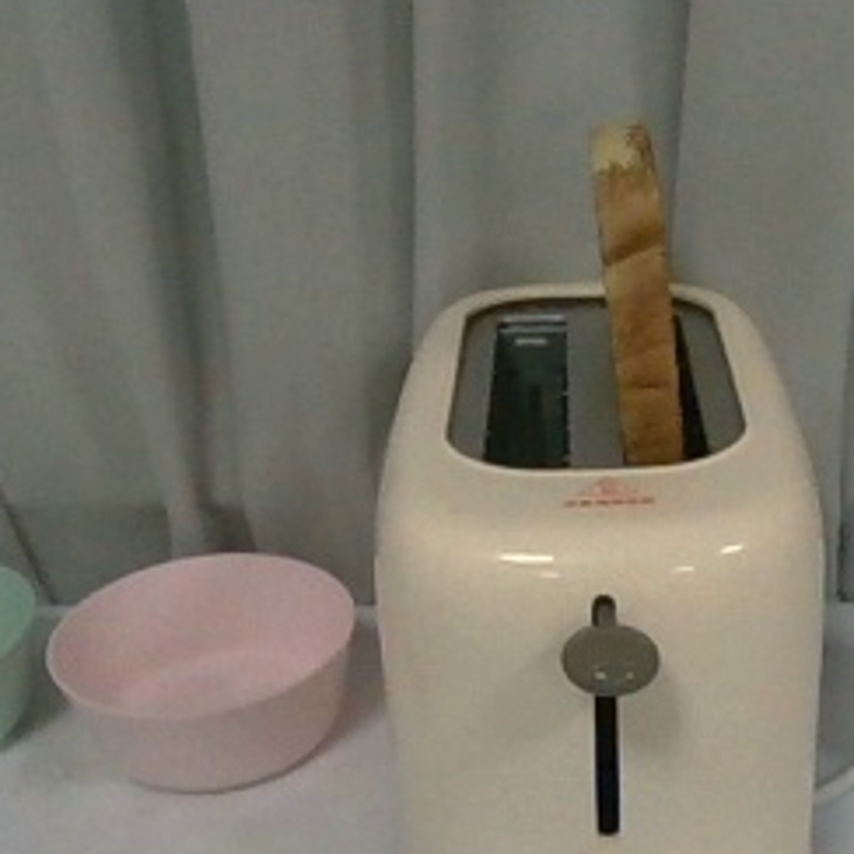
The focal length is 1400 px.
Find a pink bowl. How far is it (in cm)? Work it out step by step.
Pixel: (197, 666)
Opposite edges: (50, 672), (344, 672)
Apparent span = 344 - 50 = 294 px
Real span ~ 11.1 cm
Depth = focal length * real span / apparent span = 1400 * 11.1 / 294 = 52.9 cm
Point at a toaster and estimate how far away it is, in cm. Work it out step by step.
Pixel: (603, 624)
Opposite edges: (379, 631), (820, 631)
Apparent span = 820 - 379 = 441 px
Real span ~ 12.1 cm
Depth = focal length * real span / apparent span = 1400 * 12.1 / 441 = 38.4 cm
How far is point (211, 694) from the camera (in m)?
0.573
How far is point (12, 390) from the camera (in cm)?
56.2
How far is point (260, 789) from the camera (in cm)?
52.3
